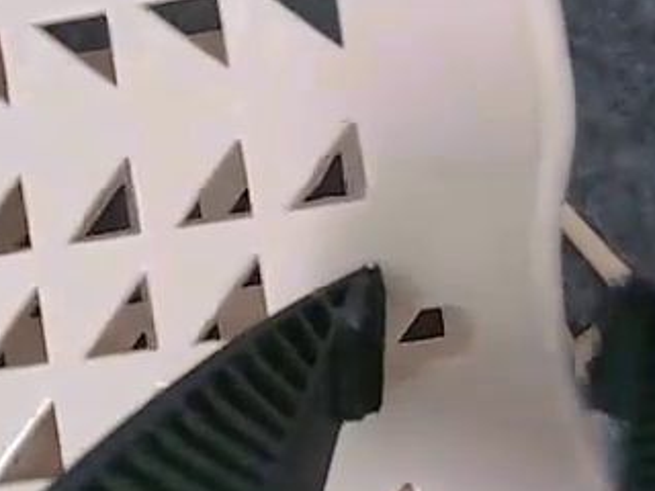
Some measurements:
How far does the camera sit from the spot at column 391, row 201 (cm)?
approx. 15.0 centimetres
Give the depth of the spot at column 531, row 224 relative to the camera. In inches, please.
approx. 5.7 inches
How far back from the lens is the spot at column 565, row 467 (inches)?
approx. 5.9 inches
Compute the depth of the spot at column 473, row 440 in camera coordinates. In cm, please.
approx. 15.2 centimetres
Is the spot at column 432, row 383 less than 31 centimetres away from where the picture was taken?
yes
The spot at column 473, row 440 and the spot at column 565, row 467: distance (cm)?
approx. 1.5 centimetres
